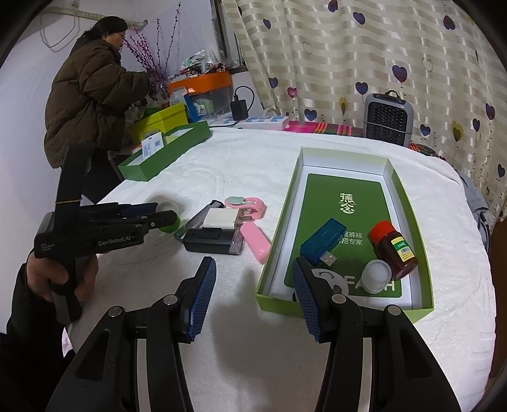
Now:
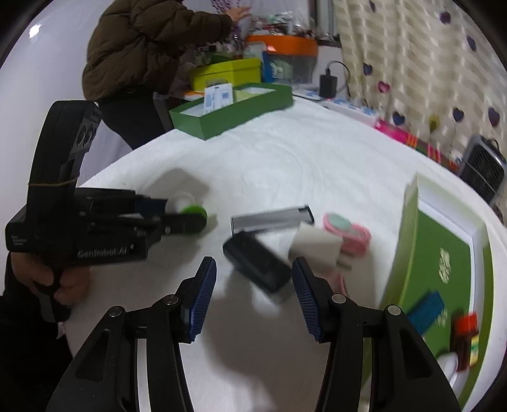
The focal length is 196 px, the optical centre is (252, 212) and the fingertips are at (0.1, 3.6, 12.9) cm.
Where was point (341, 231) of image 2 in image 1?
[237, 205]
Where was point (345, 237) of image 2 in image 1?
[240, 208]
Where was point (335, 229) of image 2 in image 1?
[233, 205]
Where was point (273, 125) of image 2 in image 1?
[195, 156]
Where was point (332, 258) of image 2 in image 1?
[231, 221]
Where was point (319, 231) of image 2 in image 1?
[223, 210]
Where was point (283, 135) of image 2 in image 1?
[202, 161]
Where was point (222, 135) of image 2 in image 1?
[159, 174]
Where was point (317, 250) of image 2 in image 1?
[220, 220]
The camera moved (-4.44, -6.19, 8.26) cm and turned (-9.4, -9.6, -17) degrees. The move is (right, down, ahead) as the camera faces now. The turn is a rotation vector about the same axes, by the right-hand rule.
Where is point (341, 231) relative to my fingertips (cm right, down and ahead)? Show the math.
Same point in image 1: (237, 205)
Lens distortion: too large to triangulate
Depth by eye ≈ 15.1 cm
Right of the camera ≈ 7.5 cm
Down from the camera ≈ 1.6 cm
From the fingertips = (right, down, depth) - fingertips = (7.5, 1.6, 15.1) - (0.1, 3.6, 12.9) = (7.4, -2.0, 2.2) cm
Is that point where the fingertips would close? no
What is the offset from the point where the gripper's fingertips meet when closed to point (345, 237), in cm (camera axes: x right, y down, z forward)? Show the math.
Same point in image 1: (240, 208)
Lens distortion: too large to triangulate
Depth by eye ≈ 14.8 cm
Right of the camera ≈ 7.7 cm
Down from the camera ≈ 2.0 cm
From the fingertips = (right, down, depth) - fingertips = (7.7, 2.0, 14.8) - (0.1, 3.6, 12.9) = (7.6, -1.6, 1.9) cm
Is that point where the fingertips would close? no
